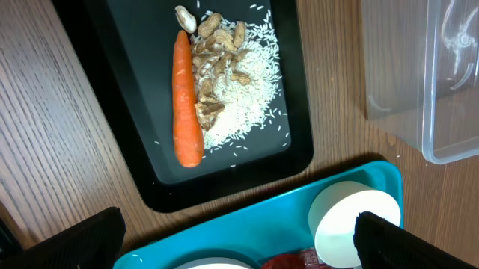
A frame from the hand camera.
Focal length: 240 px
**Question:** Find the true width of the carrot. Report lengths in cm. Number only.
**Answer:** 2.3

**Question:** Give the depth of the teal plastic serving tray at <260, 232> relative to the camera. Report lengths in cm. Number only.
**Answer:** 34.0

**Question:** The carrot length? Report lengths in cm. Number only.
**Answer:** 13.1

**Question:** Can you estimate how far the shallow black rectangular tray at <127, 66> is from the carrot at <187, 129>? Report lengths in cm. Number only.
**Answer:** 8.5

